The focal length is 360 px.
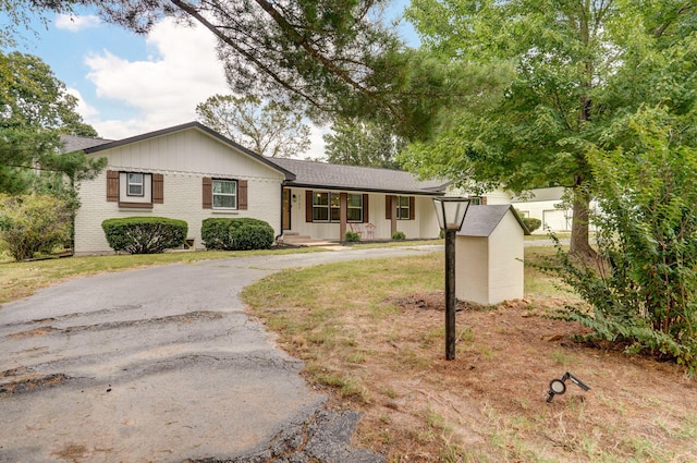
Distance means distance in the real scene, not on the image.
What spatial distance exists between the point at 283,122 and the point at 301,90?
75.3 feet

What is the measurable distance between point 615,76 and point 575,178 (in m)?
2.55

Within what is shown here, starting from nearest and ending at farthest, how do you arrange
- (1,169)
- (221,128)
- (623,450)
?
(623,450), (1,169), (221,128)

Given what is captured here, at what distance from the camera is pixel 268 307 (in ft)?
16.3

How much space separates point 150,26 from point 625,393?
5731 mm

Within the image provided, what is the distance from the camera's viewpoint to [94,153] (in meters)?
11.6

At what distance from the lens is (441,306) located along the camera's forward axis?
190 inches

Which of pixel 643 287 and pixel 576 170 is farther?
pixel 576 170

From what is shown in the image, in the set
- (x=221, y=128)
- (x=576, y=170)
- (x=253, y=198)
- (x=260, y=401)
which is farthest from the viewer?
(x=221, y=128)

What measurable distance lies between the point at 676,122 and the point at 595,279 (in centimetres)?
446

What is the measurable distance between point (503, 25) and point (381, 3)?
5618 mm

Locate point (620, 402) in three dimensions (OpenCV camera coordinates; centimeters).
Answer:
(178, 112, 237)

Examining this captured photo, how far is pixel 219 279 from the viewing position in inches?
279

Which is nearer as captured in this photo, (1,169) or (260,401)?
(260,401)

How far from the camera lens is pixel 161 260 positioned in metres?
9.67

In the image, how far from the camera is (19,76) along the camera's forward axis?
5.68m

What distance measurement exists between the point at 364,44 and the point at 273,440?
3476mm

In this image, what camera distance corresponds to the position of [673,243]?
2.91 metres

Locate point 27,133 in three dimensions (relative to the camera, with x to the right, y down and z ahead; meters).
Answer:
(-3.50, -1.07, 3.95)

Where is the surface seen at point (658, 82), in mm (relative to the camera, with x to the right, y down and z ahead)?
(5360, -2581, 6266)

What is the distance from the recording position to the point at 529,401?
2.37 m

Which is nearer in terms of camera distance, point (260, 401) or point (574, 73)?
point (260, 401)

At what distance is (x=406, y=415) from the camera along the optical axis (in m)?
2.20
